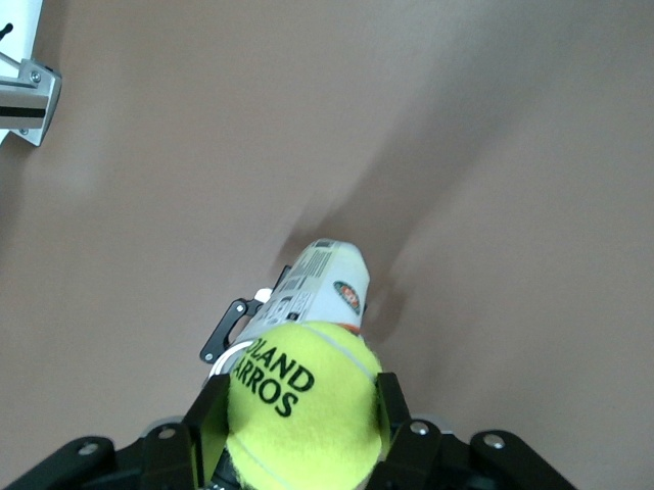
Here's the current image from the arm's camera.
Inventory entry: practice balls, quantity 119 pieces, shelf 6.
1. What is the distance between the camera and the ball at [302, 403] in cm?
Close to 13.5 cm.
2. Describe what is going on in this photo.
A black gripper at the bottom of the photo has its jaws on either side of a yellow-green ball with black lettering. Just beyond it is a pale, rounded container with a printed label, and part of a metal and white object shows in the top left corner. The background is a plain beige-grey surface with soft shadows.
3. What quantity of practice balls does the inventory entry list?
The entry lists 119 pieces.
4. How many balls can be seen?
Just one
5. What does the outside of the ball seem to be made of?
It seems to be covered in fuzzy felt.
